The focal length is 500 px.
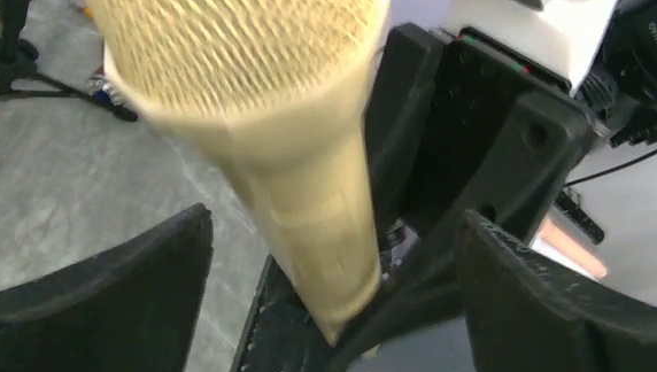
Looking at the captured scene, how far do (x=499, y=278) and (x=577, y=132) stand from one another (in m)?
0.070

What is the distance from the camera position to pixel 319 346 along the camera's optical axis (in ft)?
1.752

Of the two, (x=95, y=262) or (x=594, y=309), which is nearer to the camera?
(x=594, y=309)

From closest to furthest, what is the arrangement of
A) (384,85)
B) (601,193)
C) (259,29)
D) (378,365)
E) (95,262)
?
(259,29), (95,262), (384,85), (378,365), (601,193)

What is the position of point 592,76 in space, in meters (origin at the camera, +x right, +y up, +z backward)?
(0.119, 0.049, -0.214)

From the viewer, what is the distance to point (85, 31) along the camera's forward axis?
521 millimetres

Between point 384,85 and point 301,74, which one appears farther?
point 384,85

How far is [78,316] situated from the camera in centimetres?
7.9

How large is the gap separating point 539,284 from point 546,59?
0.104 metres

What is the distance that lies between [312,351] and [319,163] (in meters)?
0.465

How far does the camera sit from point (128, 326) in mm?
97

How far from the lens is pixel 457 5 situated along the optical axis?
18.3 cm

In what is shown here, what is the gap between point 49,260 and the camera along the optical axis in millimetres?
433

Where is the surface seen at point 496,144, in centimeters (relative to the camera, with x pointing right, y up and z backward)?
(5.6, 1.4, -16.2)

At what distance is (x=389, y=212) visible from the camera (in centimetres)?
22.6

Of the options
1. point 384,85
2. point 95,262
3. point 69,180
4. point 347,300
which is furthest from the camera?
point 69,180

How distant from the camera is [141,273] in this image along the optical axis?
10.2 cm

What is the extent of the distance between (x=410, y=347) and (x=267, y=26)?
22.94 inches

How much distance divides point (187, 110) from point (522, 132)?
0.386 feet

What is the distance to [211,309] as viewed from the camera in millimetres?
491

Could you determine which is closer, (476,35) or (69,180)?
(476,35)

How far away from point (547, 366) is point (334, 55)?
0.060 meters

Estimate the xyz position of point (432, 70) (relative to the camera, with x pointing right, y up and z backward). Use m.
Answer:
(0.039, 0.043, -0.183)
